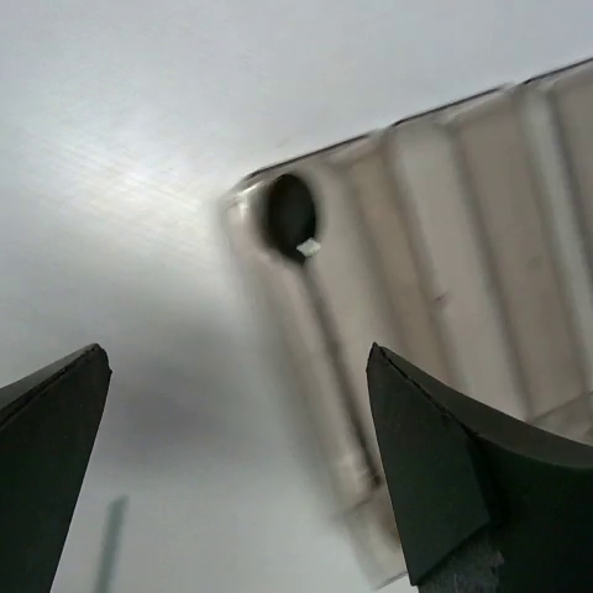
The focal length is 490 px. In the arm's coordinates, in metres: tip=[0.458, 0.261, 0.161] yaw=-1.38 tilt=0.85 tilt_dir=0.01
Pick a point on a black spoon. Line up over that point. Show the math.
Black spoon: at (292, 213)
Going straight down, the gripper lands at: (200, 319)
Error right in the image ≈ 0.055 m
Error up in the image ≈ 0.065 m
Image right, in the arm's axes = (cos(yaw), sin(yaw)) = (cos(-1.38), sin(-1.38)) = (0.190, -0.982)
Image up, in the arm's axes = (-sin(yaw), cos(yaw)) = (0.982, 0.190)
Move = error right × image right + error up × image up = 0.055 × (0.190, -0.982) + 0.065 × (0.982, 0.190) = (0.074, -0.042) m
New position = tip + move = (0.458, 0.261) + (0.074, -0.042) = (0.532, 0.219) m
Length of the move = √(0.074² + (-0.042)²) = 0.085 m
Lined up already (within 0.02 m)? 0.085 ≥ 0.02, so no
